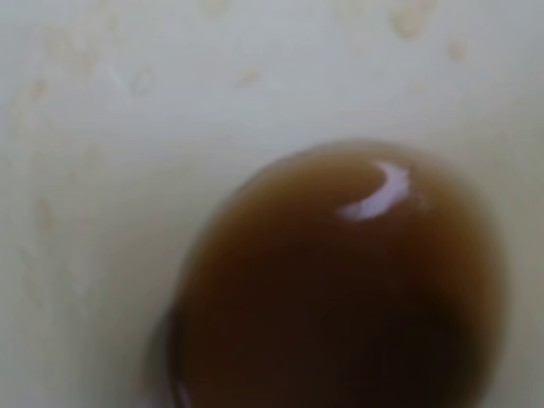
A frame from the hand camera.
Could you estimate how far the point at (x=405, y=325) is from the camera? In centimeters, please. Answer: approximately 17.0 cm
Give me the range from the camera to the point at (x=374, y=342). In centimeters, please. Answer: approximately 17.0 cm
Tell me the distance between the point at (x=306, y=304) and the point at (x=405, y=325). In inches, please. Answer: approximately 1.3 in
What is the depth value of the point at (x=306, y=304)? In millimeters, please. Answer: approximately 170 mm
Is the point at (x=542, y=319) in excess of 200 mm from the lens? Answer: no
